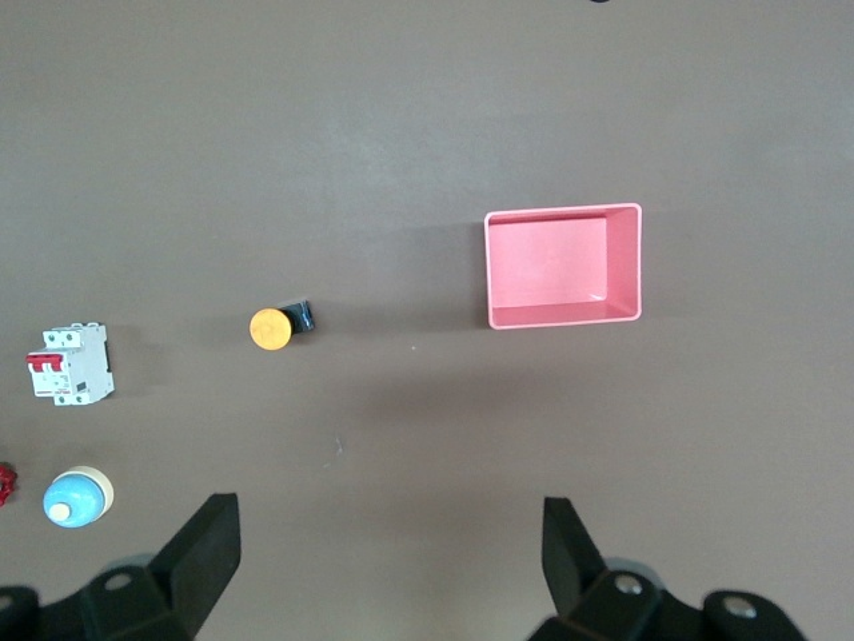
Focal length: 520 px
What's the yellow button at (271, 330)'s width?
Somewhere near 3.8 cm.
